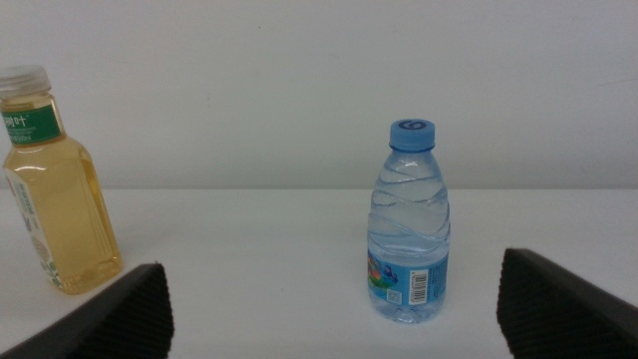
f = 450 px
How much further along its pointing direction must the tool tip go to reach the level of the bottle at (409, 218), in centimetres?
Looks like 20.3 cm.
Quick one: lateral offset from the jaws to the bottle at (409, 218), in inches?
I'd say 2.4 in right.
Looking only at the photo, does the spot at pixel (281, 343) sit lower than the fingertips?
Yes.
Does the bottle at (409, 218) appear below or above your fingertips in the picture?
The bottle at (409, 218) appears above the fingertips in the picture.
